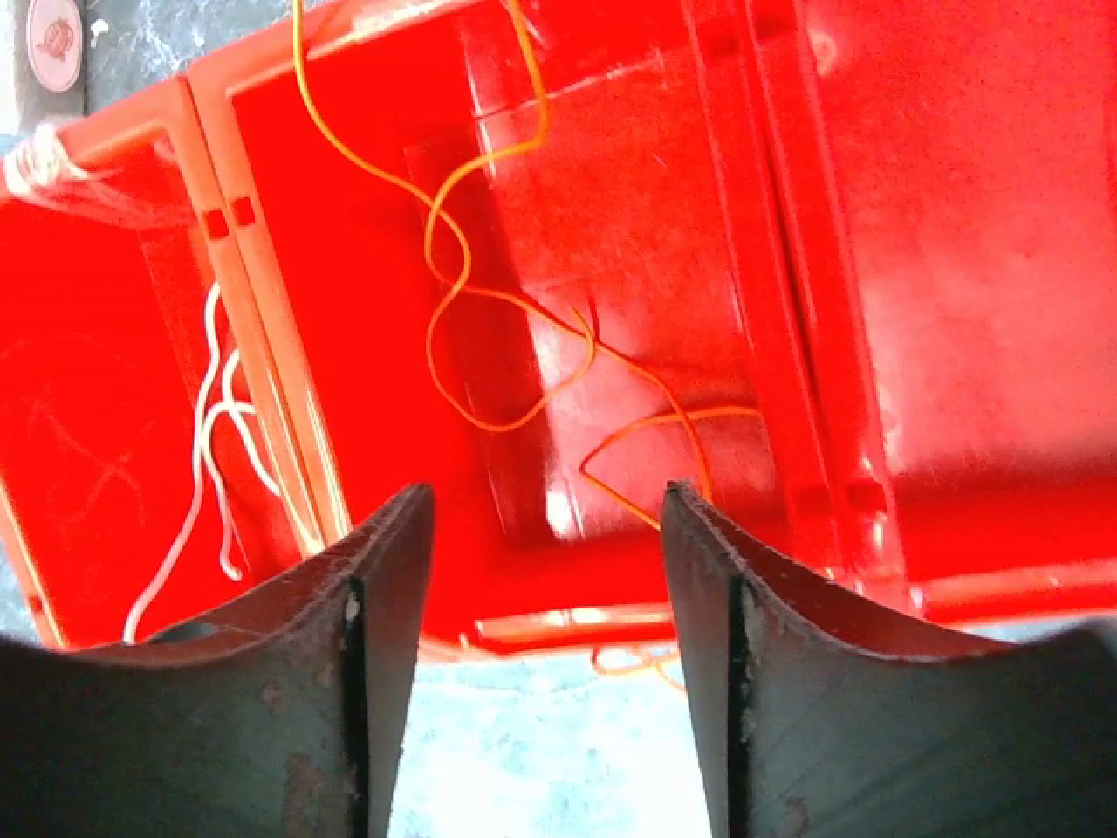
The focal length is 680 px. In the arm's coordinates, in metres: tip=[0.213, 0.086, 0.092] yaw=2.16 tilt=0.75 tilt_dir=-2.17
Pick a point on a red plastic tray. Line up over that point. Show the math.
Red plastic tray: pixel (945, 147)
Where the gripper would land: (626, 428)
Gap right in the picture ≈ 0.086 m
Gap up in the picture ≈ 0.082 m
Picture right, in the arm's axes = (cos(yaw), sin(yaw)) = (cos(2.16), sin(2.16)) = (-0.556, 0.831)
Picture up, in the arm's axes = (-sin(yaw), cos(yaw)) = (-0.831, -0.556)
Move = gap right · picture right + gap up · picture up = 0.086 · (-0.556, 0.831) + 0.082 · (-0.831, -0.556) = (-0.116, 0.026) m
Target = tip + move = (0.213, 0.086) + (-0.116, 0.026) = (0.097, 0.112) m
Length of the move = √((-0.116)² + 0.026²) = 0.119 m
Lined up before moving (within 0.02 m)? 0.119 ≥ 0.02, so no
